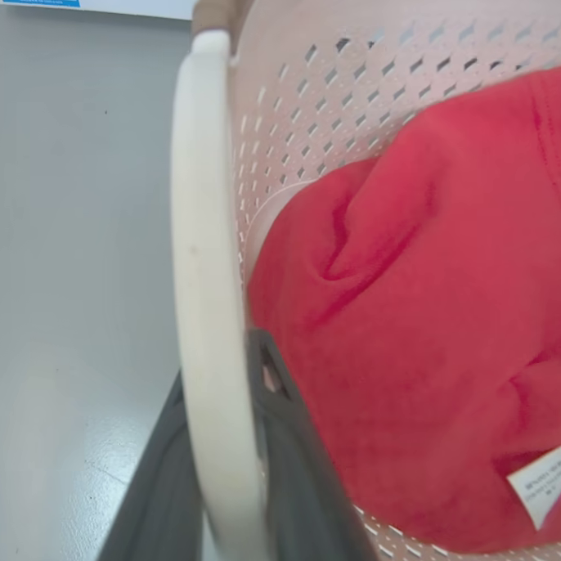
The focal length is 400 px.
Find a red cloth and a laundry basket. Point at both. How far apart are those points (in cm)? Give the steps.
Red cloth: at (472, 303), depth: about 13.9 cm
Laundry basket: at (308, 74), depth: about 13.9 cm
Offset in the image plane: about 9.9 cm
Depth offset = 13.9 - 13.9 = 0.0 cm
Distance = sqrt(offset in the image plane^2 + depth offset^2) = sqrt(9.9^2 + 0.0^2) = 9.9 cm
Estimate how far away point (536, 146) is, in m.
0.157
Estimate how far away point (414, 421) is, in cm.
14.4
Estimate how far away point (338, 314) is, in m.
0.153
